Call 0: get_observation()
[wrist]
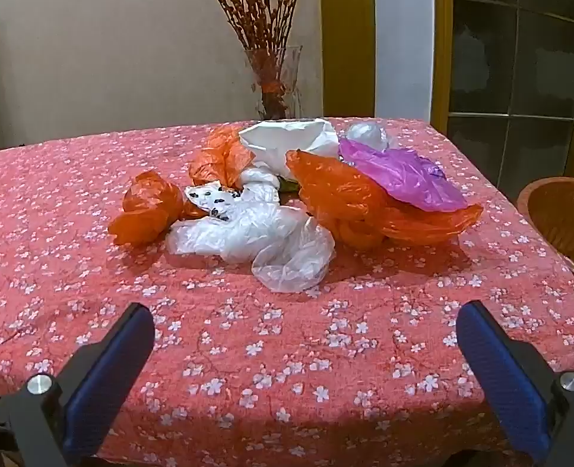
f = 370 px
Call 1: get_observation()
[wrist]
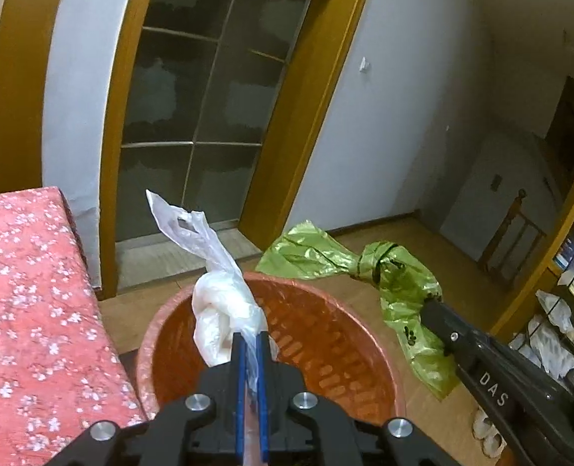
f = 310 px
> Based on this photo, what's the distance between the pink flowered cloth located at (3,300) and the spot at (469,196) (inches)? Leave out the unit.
168.5
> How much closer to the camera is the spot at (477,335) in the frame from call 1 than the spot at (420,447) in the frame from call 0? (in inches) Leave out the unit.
2.5
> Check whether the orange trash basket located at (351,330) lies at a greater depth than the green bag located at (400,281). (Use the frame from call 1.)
yep
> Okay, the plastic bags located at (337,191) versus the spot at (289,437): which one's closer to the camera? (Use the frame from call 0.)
spot at (289,437)
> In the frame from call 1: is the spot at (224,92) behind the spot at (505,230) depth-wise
nope
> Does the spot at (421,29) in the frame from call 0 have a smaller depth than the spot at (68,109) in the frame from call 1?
nope
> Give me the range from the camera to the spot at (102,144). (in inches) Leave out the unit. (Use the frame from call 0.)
25.3
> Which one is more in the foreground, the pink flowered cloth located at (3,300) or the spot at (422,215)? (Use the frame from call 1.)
pink flowered cloth located at (3,300)
